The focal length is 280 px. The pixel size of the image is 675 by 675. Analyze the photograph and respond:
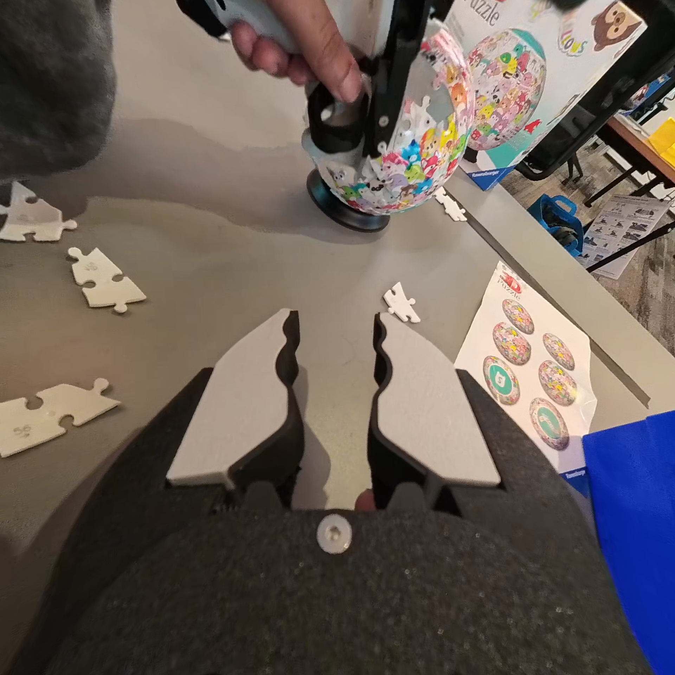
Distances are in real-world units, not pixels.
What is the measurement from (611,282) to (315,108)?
3.125 m

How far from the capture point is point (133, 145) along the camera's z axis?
0.691 ft

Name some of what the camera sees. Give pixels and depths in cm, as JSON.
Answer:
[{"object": "blue bin", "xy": [635, 511], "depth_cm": 20.0}, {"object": "instruction sheet", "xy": [526, 372], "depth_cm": 27.2}, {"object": "puzzle ball", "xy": [412, 153], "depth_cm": 18.8}, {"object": "counter", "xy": [219, 204], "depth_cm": 21.8}, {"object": "puzzle box", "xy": [529, 84], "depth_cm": 34.4}, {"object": "dark round stand", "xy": [343, 215], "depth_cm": 25.9}]

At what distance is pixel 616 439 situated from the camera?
0.763 feet

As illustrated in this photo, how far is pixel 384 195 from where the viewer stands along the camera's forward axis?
21.7 centimetres

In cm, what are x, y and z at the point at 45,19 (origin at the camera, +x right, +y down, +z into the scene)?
(-10.1, -11.0, 9.8)

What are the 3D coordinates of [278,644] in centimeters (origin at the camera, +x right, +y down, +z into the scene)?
(-0.8, 4.1, 3.8)

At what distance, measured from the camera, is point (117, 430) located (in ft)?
0.434

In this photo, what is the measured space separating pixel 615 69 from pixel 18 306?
5.818ft

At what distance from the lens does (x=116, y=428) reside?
0.133 metres

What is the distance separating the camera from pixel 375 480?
169 millimetres

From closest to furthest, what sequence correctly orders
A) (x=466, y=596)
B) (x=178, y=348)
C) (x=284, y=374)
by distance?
(x=466, y=596) < (x=284, y=374) < (x=178, y=348)

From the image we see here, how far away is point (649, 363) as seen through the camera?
385mm

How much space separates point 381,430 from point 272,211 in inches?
8.63

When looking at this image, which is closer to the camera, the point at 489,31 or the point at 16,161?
the point at 16,161

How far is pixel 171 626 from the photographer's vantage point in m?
0.039

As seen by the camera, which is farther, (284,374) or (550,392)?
(550,392)

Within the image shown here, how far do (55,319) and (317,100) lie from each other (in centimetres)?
19.2
